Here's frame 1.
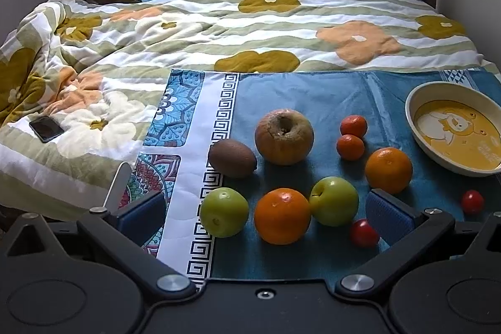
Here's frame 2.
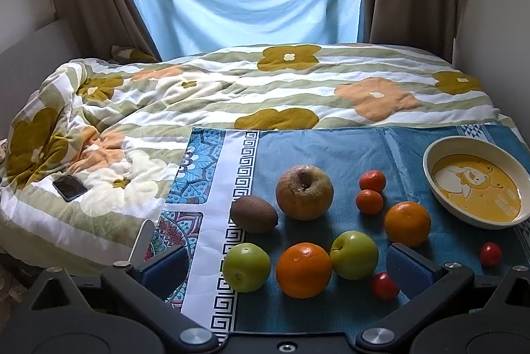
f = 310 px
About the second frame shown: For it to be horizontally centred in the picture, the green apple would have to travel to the left.
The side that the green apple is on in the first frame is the right.
